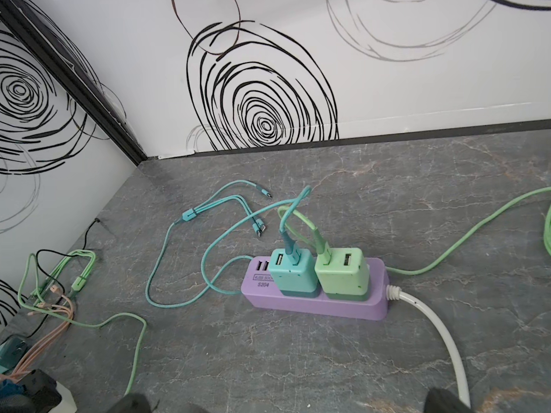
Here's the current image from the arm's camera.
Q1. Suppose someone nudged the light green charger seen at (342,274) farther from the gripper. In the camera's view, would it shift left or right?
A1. right

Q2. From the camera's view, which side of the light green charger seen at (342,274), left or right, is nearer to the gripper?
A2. left

